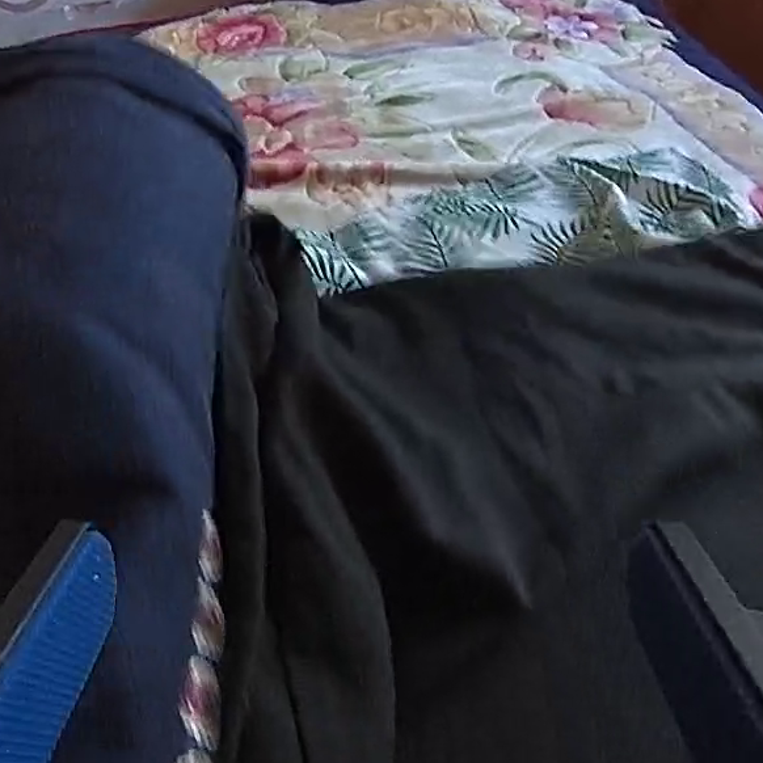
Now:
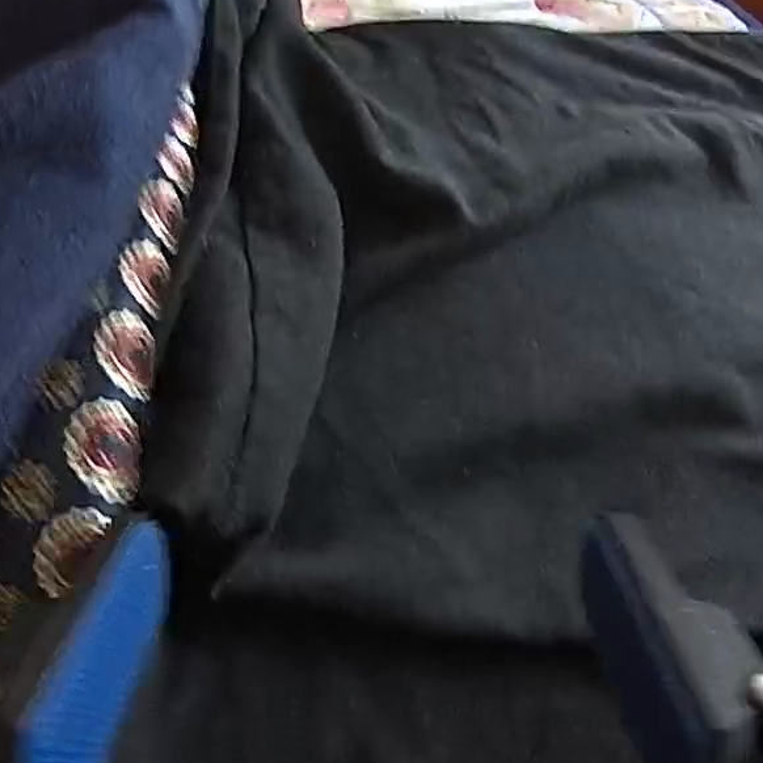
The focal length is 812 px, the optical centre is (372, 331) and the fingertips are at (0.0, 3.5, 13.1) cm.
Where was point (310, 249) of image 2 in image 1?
[359, 686]
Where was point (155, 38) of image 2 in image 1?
[164, 532]
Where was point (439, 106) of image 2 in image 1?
[478, 402]
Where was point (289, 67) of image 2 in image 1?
[311, 414]
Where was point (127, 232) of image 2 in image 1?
out of view
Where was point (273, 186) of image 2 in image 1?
[311, 607]
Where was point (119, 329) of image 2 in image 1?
out of view
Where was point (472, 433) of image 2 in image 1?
out of view
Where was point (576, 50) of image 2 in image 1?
[618, 291]
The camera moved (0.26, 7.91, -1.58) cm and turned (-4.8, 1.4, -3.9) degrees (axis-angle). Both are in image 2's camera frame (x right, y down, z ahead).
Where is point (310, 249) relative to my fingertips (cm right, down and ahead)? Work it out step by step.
Same point in image 1: (359, 686)
Lens distortion: noticeable, but triangulation still works here
With the camera's turn undone = (359, 686) rotated by (4.8, -1.4, 3.9) degrees = (319, 606)
Disparity in y = 606 - 249 = 357 px
Pixels from centre = 606 - 331 = 275 px
Depth = (focal length * move down - pixels from centre * move ahead) / disparity = (812 * 7.91 - 275 * (-1.58)) / 357 = (6422.92 - (-434.5)) / 357 = 6857.42 / 357 = 19.2 cm
Right of the camera = (x - centre x) * depth / focal length = (310 - 372) * 19.2 / 812 = -1.5 cm
Down from the camera = (y - centre y) * depth / focal length = (249 - 331) * 19.2 / 812 = -1.9 cm
Offset = (right, down, depth) - fingertips = (-1.5, -1.9, 19.2) - (0.0, 3.5, 13.1) = (-1.5, -5.4, 6.1) cm
Between the fingers? no
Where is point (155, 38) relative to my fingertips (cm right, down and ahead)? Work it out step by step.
Same point in image 1: (164, 532)
Lens distortion: noticeable, but triangulation still works here
With the camera's turn undone = (164, 532) rotated by (4.8, -1.4, 3.9) degrees = (135, 447)
Disparity in y = 447 - 38 = 409 px
Pixels from centre = 447 - 331 = 116 px
Depth = (focal length * move down - pixels from centre * move ahead) / disparity = (812 * 7.91 - 116 * (-1.58)) / 409 = (6422.92 - (-183.28)) / 409 = 6606.2 / 409 = 16.2 cm
Right of the camera ~ -4.6 cm
Down from the camera ~ -6.2 cm
Offset = (right, down, depth) - fingertips = (-4.6, -6.2, 16.2) - (0.0, 3.5, 13.1) = (-4.6, -9.7, 3.1) cm
Between the fingers? no
